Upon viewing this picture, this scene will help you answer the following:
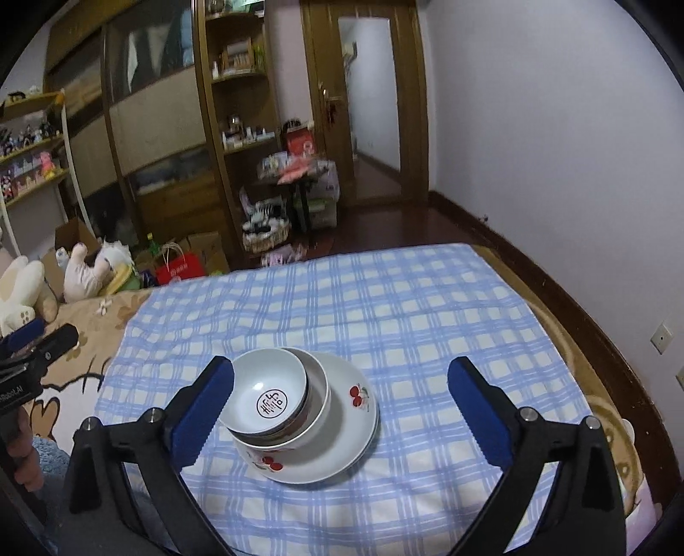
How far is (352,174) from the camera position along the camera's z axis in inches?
77.81

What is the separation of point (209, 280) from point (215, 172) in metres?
0.955

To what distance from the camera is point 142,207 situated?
1.302 metres

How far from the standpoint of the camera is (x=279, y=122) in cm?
149.1

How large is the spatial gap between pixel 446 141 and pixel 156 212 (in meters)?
2.131

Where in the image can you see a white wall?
(555, 170)

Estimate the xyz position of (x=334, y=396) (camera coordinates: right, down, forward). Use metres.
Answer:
(-0.008, 0.149, 0.327)

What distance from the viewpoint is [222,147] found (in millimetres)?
1185

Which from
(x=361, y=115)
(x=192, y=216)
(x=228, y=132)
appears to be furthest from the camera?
(x=361, y=115)

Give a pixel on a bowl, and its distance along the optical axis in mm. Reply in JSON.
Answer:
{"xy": [319, 391], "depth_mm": 274}

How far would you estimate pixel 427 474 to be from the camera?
0.225 meters

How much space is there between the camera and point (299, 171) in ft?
3.922

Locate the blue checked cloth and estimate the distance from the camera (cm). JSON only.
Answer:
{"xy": [427, 308], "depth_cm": 44.7}

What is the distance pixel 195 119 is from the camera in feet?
3.463

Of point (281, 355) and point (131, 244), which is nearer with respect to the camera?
point (281, 355)

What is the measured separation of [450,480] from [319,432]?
169 millimetres

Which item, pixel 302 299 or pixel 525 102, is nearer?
pixel 302 299

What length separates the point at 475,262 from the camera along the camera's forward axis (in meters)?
0.565

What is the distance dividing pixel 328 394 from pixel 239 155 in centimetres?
156.2

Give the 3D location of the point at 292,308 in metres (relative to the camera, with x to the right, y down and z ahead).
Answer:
(-0.093, 0.046, 0.500)
